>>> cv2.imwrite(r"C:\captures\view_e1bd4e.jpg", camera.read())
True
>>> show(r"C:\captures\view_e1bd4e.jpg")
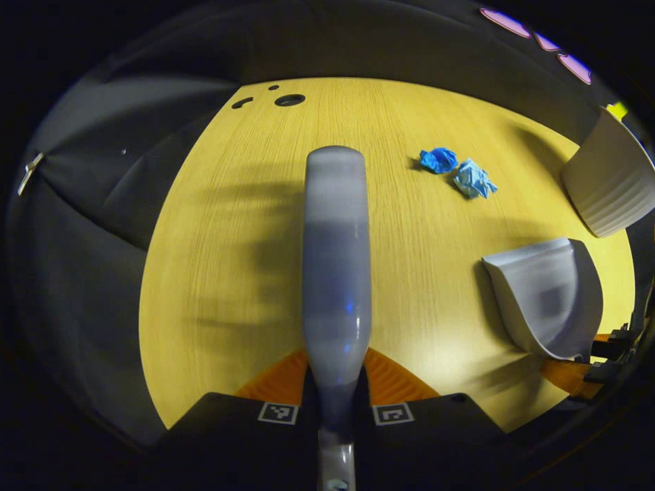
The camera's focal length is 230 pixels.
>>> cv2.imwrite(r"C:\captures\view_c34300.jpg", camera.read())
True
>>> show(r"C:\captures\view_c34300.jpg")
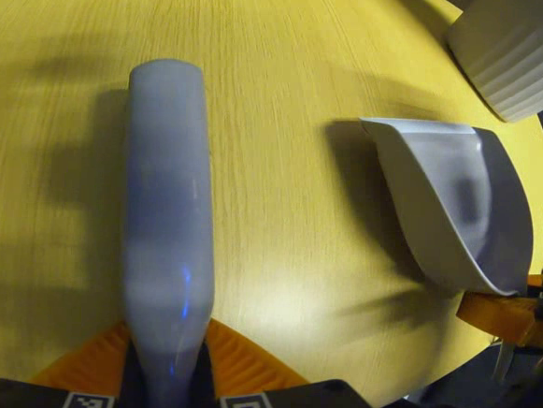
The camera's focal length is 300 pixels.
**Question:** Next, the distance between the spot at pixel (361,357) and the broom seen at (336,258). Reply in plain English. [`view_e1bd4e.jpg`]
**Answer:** Roughly 2.3 inches.

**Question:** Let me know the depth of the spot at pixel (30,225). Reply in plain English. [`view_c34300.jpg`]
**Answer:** Maybe 4.7 inches.

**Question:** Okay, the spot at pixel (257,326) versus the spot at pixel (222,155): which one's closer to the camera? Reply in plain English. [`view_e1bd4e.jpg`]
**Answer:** The spot at pixel (257,326), it seems.

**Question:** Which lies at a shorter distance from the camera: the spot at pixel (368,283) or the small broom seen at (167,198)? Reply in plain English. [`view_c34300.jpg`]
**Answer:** That would be the small broom seen at (167,198).

